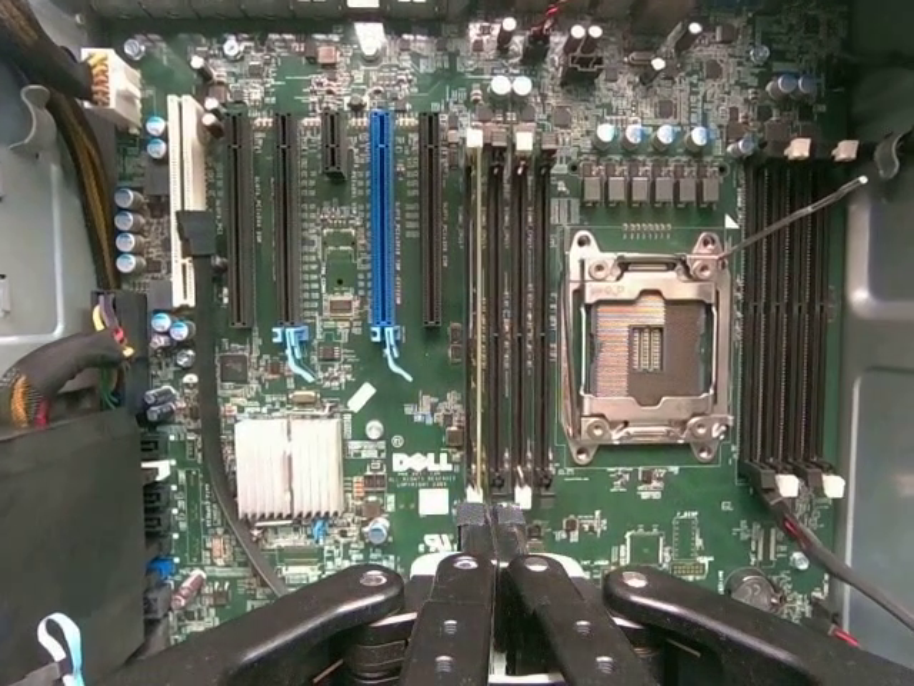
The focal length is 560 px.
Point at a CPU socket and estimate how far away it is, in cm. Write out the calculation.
Location: (643, 317)
Endpoints: (644, 253), (646, 443)
Apparent size = √((646 − 644)² + (443 − 253)²) = 190 px
Real size ≈ 8.4 cm
Distance from the camera = focal length × real size ÷ apparent size = 560 × 8.4 ÷ 190 = 24.8 cm
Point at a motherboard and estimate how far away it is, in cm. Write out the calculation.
Location: (483, 296)
Endpoints: (152, 327), (840, 305)
Apparent size = √((840 − 152)² + (327 − 305)²) = 688 px
Real size ≈ 30.5 cm
Distance from the camera = focal length × real size ÷ apparent size = 560 × 30.5 ÷ 688 = 24.8 cm
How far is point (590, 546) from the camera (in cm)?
25.7
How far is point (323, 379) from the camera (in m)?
0.249
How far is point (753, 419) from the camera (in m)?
0.252
